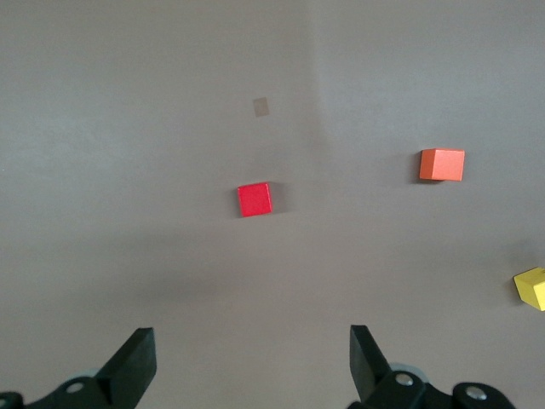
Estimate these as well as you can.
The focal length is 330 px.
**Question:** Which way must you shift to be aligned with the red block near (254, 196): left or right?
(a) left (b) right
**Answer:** a

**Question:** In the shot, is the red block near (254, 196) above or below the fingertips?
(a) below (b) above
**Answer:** b

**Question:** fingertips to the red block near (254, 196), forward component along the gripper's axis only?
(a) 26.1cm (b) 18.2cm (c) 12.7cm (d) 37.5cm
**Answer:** d

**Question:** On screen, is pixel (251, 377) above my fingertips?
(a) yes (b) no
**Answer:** b

